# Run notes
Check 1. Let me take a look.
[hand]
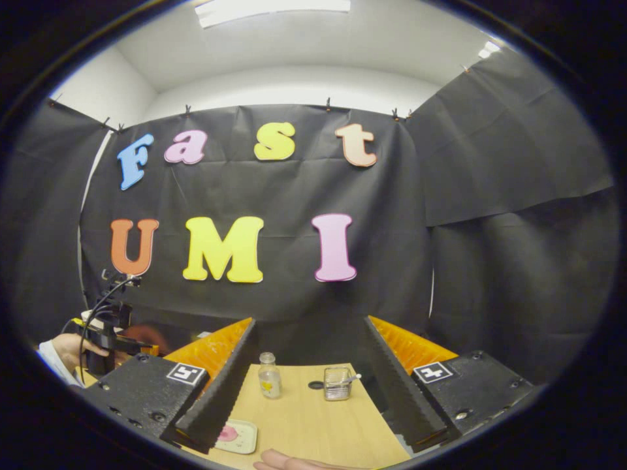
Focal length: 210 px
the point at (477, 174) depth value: 530 millimeters.
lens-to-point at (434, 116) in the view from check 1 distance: 706 millimeters.
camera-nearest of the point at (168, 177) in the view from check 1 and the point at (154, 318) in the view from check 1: The point at (154, 318) in the view from check 1.
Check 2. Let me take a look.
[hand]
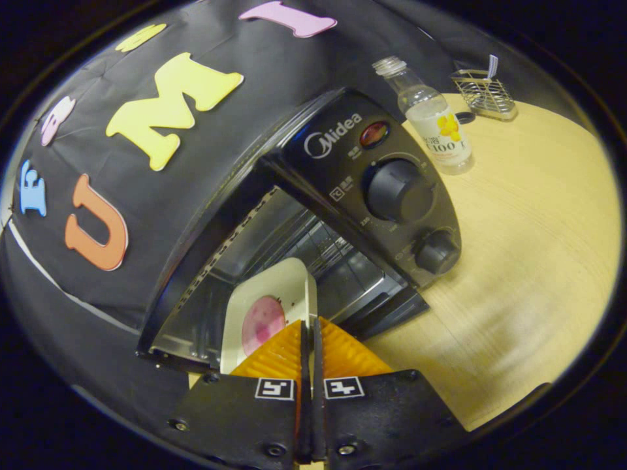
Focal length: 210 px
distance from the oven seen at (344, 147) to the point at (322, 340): 118 millimeters.
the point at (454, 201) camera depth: 221 millimeters.
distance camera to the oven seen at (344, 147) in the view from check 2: 85 millimeters.
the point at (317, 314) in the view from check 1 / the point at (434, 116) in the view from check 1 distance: 1141 millimeters.
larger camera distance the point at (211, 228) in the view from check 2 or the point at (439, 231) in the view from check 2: The point at (439, 231) in the view from check 2.
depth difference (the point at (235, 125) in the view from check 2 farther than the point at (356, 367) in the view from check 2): 329 millimeters.
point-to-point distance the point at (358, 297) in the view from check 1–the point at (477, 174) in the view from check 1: 704 millimeters.
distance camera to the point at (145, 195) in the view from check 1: 740 millimeters.
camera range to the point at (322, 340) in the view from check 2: 110 millimeters.
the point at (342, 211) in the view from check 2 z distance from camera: 98 millimeters.
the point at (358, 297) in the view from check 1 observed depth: 796 millimeters.
